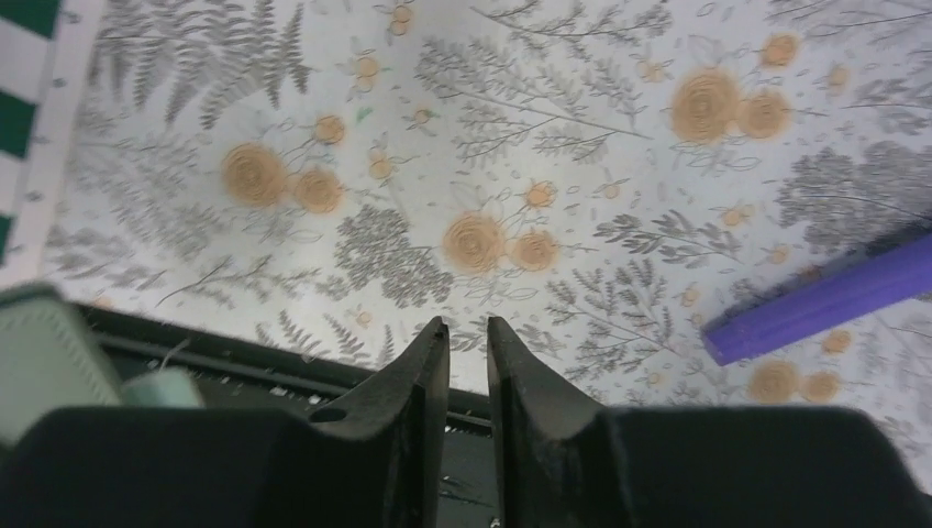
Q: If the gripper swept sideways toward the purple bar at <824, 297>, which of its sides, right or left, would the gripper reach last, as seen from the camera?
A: right
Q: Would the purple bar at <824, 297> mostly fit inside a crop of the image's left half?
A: no
